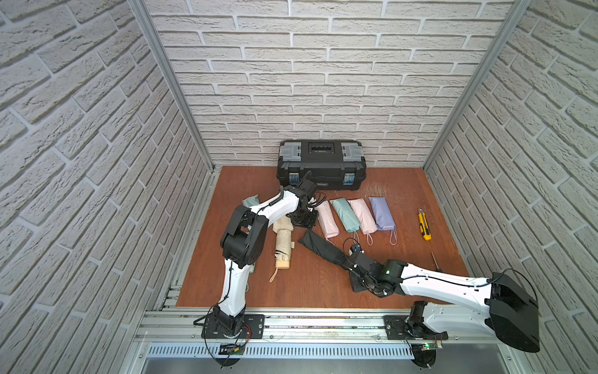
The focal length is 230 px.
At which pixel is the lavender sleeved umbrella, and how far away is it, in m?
(383, 217), 0.999 m
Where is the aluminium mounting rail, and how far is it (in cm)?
(283, 327), 76.7 cm
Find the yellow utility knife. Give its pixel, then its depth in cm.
(424, 227), 98.4 cm
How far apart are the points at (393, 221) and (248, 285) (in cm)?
65.3
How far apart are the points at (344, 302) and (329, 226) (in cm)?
29.0
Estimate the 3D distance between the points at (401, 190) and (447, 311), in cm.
64.1
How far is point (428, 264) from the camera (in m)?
0.901
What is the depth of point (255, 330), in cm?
74.6
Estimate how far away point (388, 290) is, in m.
0.576
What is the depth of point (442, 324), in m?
0.589
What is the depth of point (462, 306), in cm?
48.9
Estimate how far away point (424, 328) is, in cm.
63.9
